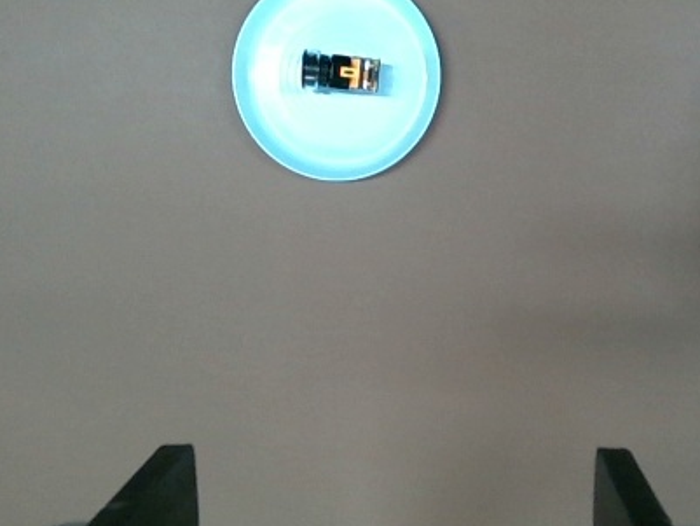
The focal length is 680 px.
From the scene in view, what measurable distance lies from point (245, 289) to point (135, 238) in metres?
0.115

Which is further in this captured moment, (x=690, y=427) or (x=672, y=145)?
(x=690, y=427)

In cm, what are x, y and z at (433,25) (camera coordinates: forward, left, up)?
(59.2, -7.5, 21.3)

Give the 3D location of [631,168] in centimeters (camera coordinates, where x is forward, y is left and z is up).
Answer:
(59.0, -25.7, 8.6)

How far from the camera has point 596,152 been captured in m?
0.592

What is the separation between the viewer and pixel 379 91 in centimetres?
60.3

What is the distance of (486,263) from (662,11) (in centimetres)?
27.6

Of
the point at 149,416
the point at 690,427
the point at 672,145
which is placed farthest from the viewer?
the point at 149,416

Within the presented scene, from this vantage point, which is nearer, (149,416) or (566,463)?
(566,463)

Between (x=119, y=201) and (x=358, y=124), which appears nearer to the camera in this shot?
(x=358, y=124)

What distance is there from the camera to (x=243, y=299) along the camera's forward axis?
26.37 inches

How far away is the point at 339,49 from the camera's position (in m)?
0.601

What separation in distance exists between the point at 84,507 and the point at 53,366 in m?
0.152

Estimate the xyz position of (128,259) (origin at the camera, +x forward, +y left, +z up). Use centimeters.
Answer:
(67.9, 20.9, 0.4)

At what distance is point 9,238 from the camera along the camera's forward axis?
0.693m

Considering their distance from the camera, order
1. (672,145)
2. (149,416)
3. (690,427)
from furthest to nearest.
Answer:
(149,416)
(690,427)
(672,145)

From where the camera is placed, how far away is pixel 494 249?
0.623 metres

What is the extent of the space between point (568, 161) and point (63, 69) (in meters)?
0.473

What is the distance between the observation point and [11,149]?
0.674 metres

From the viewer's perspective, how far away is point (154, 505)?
0.137 meters

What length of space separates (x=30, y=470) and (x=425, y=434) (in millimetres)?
404

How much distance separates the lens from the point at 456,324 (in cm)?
64.3

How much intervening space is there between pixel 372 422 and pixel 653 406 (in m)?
0.274
